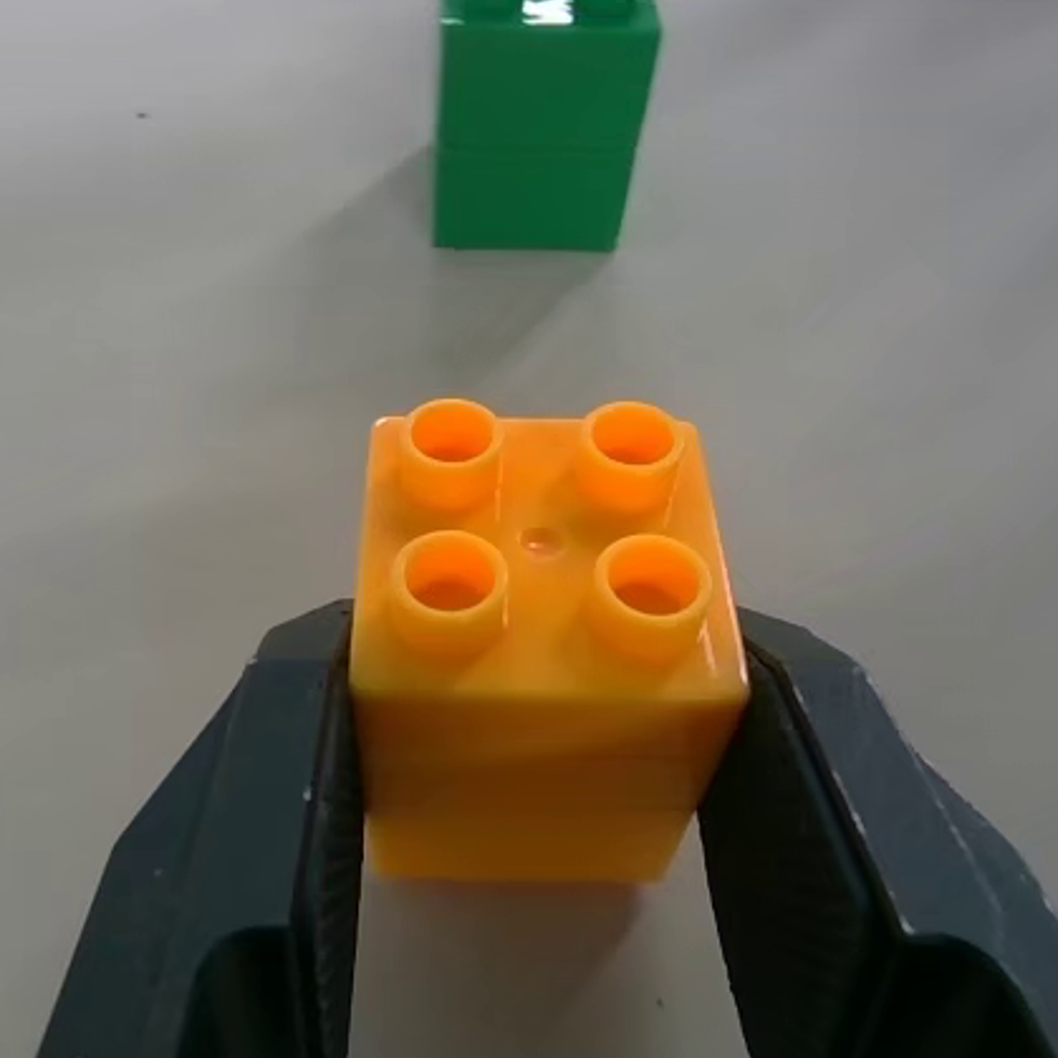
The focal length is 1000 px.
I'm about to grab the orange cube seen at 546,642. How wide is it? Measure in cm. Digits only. 3.1
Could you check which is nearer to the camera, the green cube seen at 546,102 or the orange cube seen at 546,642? orange cube
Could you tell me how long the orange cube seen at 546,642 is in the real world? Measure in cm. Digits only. 4.4
